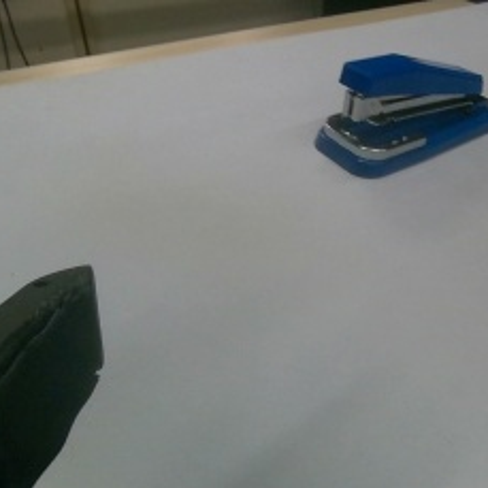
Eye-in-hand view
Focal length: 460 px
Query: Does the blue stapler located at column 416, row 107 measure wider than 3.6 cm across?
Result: Yes.
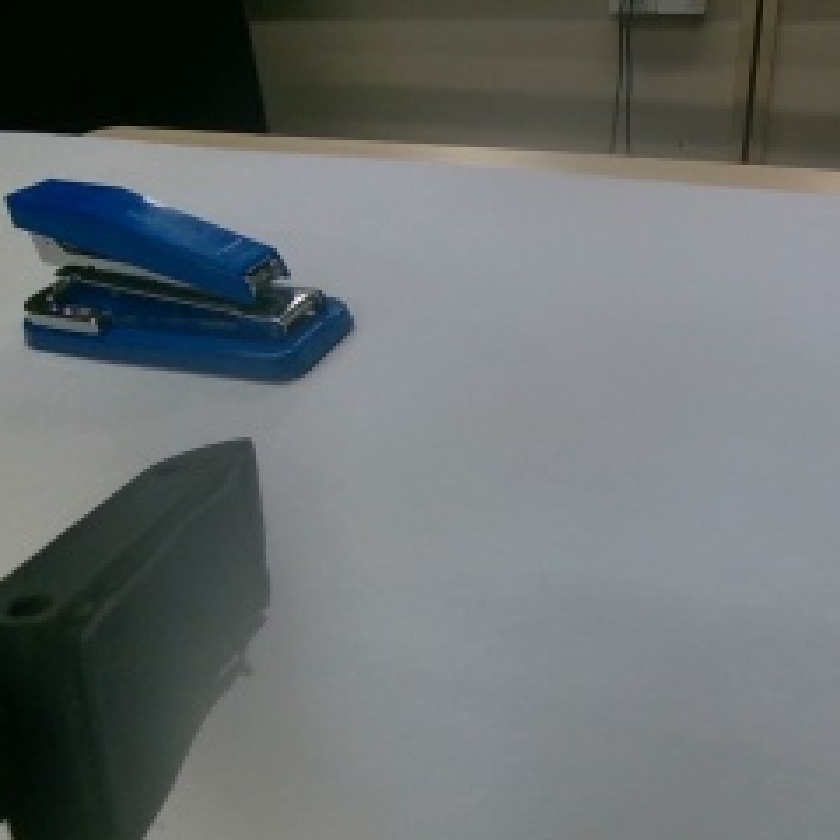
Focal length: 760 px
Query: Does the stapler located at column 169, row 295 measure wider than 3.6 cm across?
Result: Yes.
